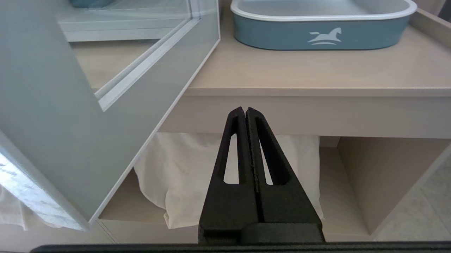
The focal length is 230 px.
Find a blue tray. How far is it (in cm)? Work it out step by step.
Location: (321, 32)
Edge pixels: (233, 25), (406, 25)
Size in the image = 406 - 233 = 173 px
True size ≈ 31.0 cm
Distance from the camera = focal length * true size / size in the image = 230 * 31.0 / 173 = 41.2 cm
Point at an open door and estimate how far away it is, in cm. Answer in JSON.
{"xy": [70, 123], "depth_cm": 14.5}
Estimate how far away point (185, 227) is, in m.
0.70
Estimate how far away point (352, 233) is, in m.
0.65
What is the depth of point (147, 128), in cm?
23.0
